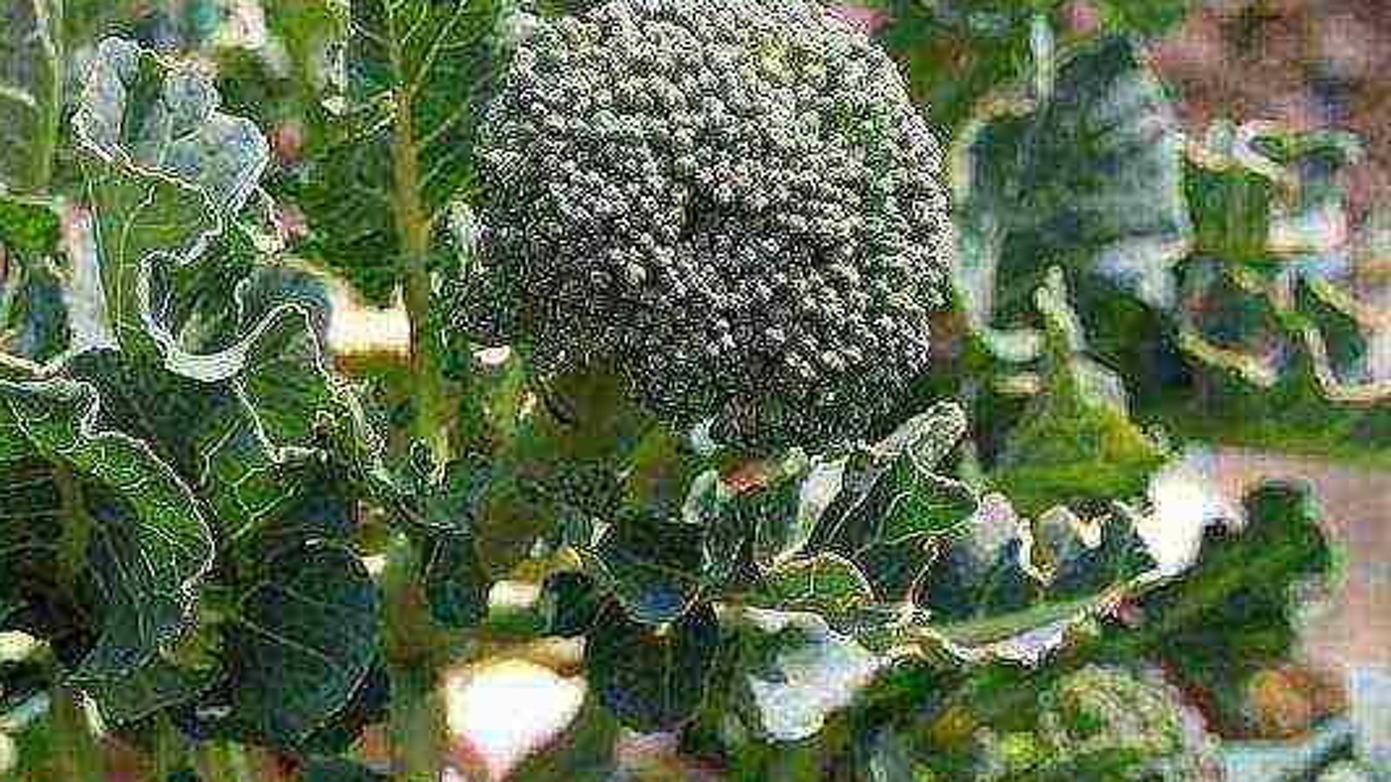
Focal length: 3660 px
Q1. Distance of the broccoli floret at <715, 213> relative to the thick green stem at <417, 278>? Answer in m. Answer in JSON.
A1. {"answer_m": 0.162}

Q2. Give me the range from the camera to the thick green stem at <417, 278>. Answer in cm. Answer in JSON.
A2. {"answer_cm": 107.9}

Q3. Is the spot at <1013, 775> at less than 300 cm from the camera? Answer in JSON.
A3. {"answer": true}

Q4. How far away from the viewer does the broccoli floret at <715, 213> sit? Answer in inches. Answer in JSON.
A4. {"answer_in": 37.0}

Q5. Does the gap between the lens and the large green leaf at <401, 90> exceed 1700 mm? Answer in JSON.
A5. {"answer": false}

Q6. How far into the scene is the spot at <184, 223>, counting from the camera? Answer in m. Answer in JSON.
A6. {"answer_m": 0.962}

